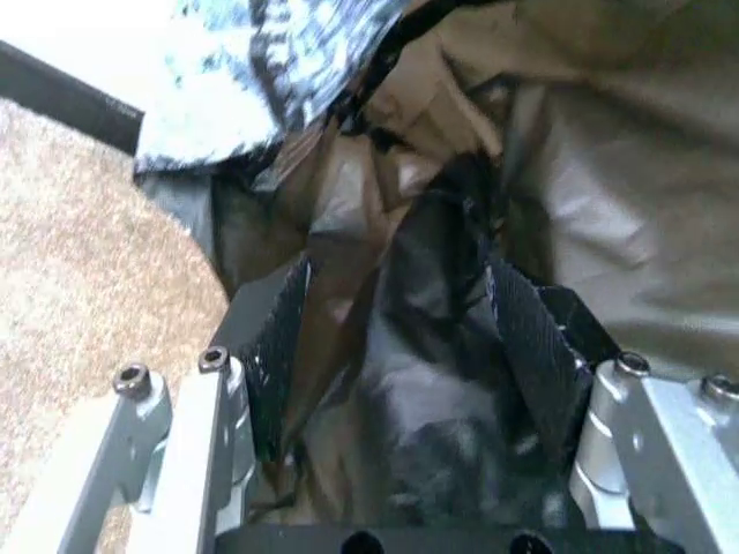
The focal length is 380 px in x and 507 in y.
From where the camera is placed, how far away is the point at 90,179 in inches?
15.71

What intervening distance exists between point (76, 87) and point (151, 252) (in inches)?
6.11

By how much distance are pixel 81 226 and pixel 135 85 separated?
0.122 meters

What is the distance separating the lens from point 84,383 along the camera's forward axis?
31.8cm

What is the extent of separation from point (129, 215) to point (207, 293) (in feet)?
0.349

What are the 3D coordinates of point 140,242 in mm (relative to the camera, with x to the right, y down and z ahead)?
(-239, -31, 390)

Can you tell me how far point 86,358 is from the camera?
327mm

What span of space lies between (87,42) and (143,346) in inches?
9.20

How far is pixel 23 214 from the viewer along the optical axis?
0.359 m

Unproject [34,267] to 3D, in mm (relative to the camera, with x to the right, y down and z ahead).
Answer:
(-308, -10, 342)

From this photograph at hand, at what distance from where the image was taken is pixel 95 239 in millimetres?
374

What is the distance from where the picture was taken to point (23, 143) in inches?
15.31

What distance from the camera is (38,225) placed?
359 millimetres

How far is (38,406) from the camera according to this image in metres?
0.300

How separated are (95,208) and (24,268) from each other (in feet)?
0.244

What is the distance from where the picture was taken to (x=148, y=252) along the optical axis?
0.389m

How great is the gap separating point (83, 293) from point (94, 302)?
0.012m

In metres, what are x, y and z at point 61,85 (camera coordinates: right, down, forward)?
(-0.324, -0.156, 0.392)
